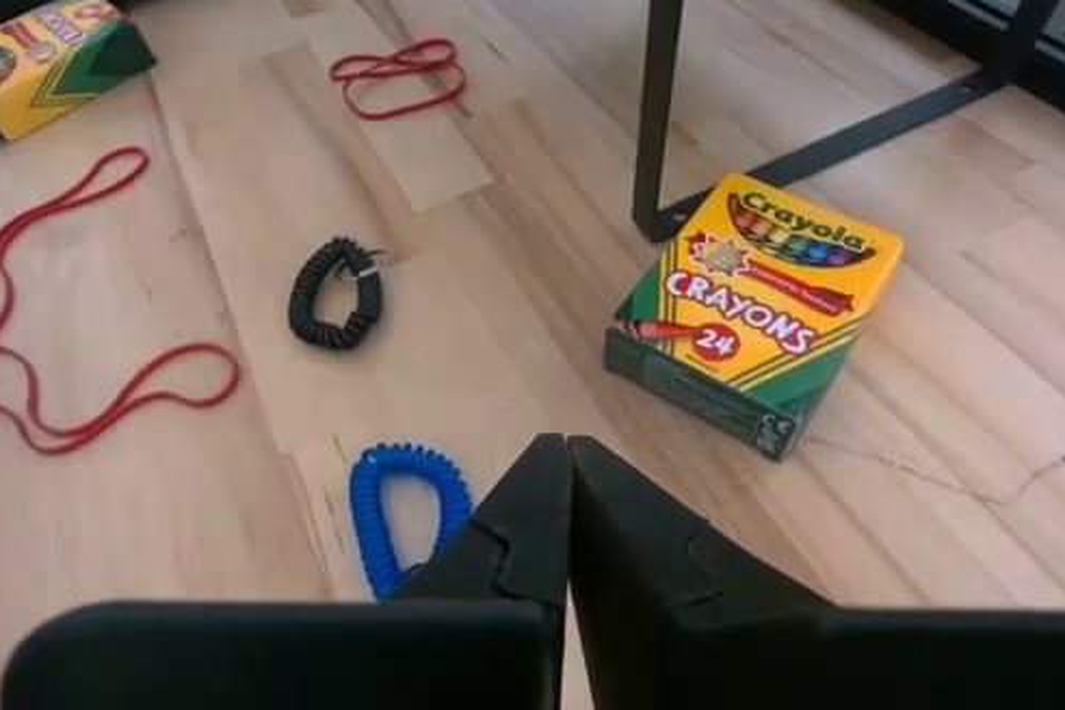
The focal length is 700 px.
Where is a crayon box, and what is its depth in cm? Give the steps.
Pixel: (743, 314)
Edge pixels: (662, 252), (846, 354)
Apparent span = √((846 − 662)² + (354 − 252)²) = 210 px
Actual span ≈ 7.3 cm
Distance from the camera = focal length × actual span ÷ apparent span = 700 × 7.3 ÷ 210 = 24.3 cm
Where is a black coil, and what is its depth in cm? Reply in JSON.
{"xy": [345, 252], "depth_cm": 30.6}
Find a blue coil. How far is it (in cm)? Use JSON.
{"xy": [388, 459], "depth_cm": 24.6}
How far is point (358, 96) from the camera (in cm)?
38.6
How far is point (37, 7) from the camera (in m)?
0.456
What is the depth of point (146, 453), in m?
0.263
